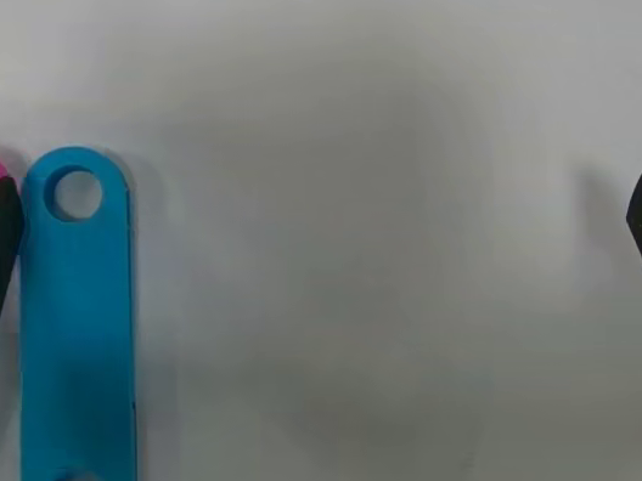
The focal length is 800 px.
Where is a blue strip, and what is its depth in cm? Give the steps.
Location: (79, 357)
Endpoints: (21, 400), (133, 400)
Span in the image = 133 - 21 = 112 px
Actual span: about 1.8 cm
Distance from the camera = focal length * actual span / span in the image = 800 * 1.8 / 112 = 12.9 cm
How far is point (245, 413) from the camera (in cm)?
14.0
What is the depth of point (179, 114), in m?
0.149
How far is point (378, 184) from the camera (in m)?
0.151
